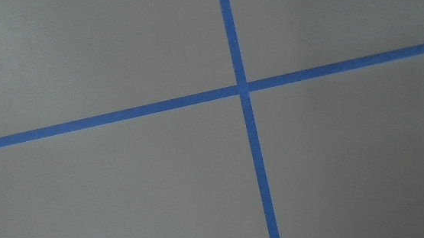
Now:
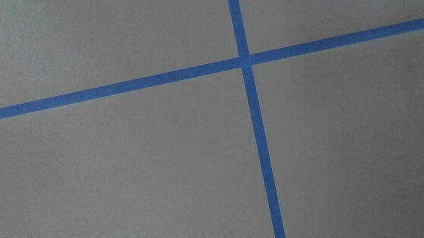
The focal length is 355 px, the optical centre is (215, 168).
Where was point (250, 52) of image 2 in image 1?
[248, 80]
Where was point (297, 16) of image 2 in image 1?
[290, 46]
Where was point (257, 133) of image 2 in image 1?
[255, 155]
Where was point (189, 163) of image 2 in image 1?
[191, 184]
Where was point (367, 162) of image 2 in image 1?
[359, 181]
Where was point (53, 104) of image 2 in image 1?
[64, 130]
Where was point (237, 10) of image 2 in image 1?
[234, 41]
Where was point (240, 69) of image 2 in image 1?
[238, 95]
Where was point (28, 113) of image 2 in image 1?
[40, 138]
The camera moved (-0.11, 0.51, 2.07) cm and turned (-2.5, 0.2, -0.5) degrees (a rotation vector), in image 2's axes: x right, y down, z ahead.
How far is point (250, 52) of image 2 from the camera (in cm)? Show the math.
In image 1: (248, 80)
Lens distortion: small
With the camera's turn undone = (248, 80) rotated by (2.5, -0.2, 0.5) degrees = (248, 64)
Parallax in y = 64 − 52 = 12 px
Pixels from centre = 64 − 168 = -104 px
Depth = (focal length × move down − pixels from centre × move ahead) / parallax = (355 × 0.51 − (-104) × 2.07) / 12 = (181.05 − (-215.28)) / 12 = 396.33 / 12 = 33.0 cm
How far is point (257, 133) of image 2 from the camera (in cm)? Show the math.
In image 1: (255, 155)
Lens distortion: small
With the camera's turn undone = (255, 155) rotated by (2.5, -0.2, 0.5) degrees = (254, 140)
Parallax in y = 140 − 133 = 7 px, too small to triangulate
Depth ≈ 34.2 cm
